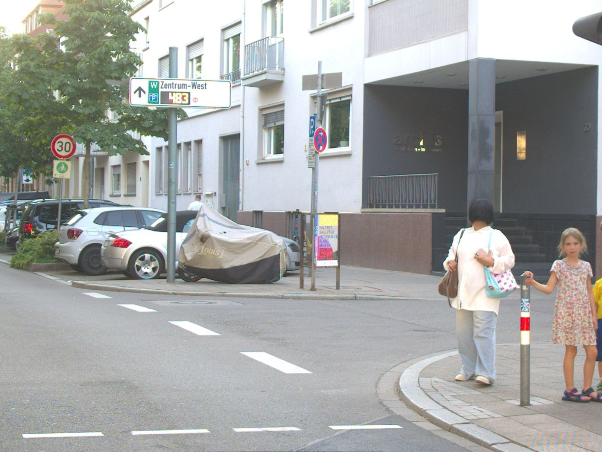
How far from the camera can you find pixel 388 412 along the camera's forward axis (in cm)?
961

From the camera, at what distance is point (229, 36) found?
3971cm

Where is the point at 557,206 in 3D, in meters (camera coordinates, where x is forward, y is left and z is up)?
(25.72, -5.09, 0.39)

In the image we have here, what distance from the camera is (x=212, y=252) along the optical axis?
74.0 feet

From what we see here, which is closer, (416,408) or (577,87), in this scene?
(416,408)

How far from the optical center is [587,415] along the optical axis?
9273mm

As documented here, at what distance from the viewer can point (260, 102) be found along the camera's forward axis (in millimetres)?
36251

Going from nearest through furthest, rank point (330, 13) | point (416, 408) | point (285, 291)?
1. point (416, 408)
2. point (285, 291)
3. point (330, 13)

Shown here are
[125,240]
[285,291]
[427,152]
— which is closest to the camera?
[285,291]

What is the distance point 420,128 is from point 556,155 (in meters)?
3.79

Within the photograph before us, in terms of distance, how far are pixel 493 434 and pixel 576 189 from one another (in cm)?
1685

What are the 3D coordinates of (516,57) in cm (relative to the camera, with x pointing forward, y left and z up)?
(2335, -389, 302)

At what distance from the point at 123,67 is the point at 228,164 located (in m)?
11.0

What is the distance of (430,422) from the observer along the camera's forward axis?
363 inches

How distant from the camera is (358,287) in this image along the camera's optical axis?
72.0 feet

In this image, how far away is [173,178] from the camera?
46.4 meters

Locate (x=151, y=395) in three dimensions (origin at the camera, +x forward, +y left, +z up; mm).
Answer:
(10018, 1164, -1310)

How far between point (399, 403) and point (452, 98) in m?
19.3

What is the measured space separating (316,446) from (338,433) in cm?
37

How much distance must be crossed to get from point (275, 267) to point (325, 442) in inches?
568

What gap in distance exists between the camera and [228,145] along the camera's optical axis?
130 ft

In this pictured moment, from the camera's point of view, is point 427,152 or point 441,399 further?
point 427,152
